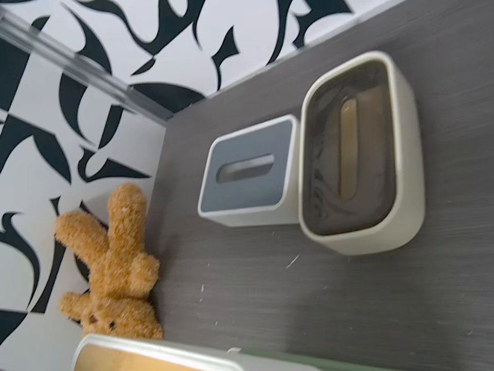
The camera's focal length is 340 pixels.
Q1. how long is the thing, the dark lid at (348, 141)
Answer in millimetres. Digits only.
A1. 179

Q2. Guess how far the plush bunny at (112, 310) is from the lens. Answer in millimetres. Digits only.
A2. 586

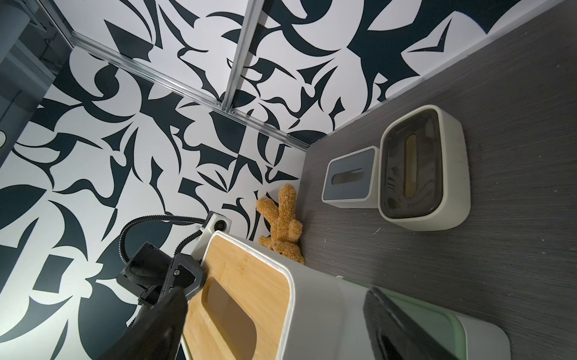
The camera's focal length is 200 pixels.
Q3. Guess how far the dark lid at (411, 161) is from the lens. Answer in millimetres. Digits only.
A3. 358

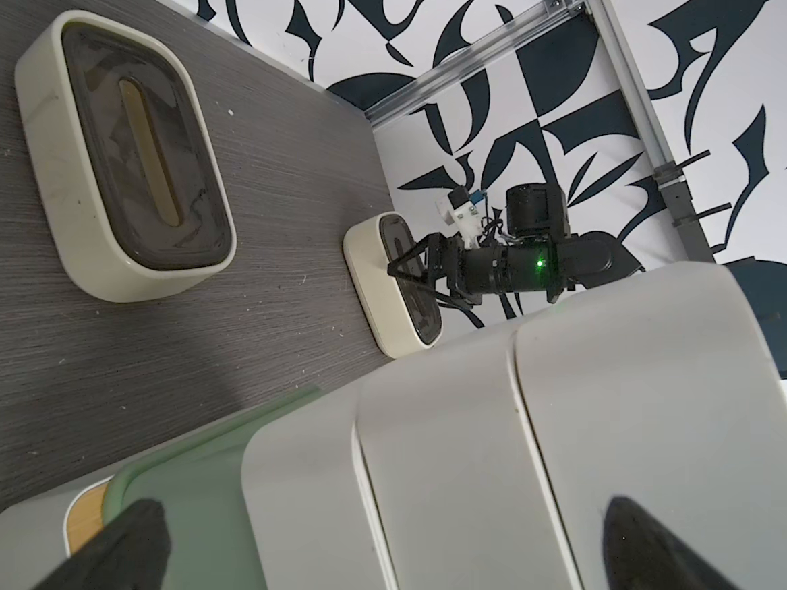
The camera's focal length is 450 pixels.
Q4. Guess how far the dark lid at (148, 149) is from the lens. Answer in millimetres. Digits only.
A4. 351

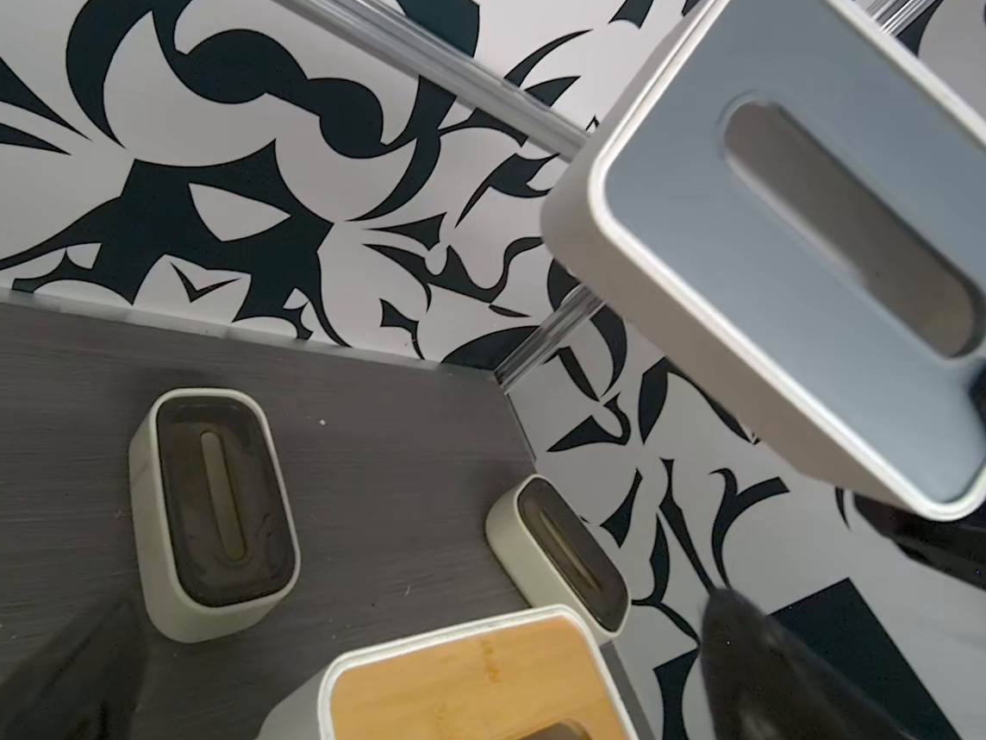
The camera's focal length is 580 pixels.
Q5. Guess how far the dark lid at (223, 501) is from the lens. Answer in millimetres. Digits only.
A5. 515

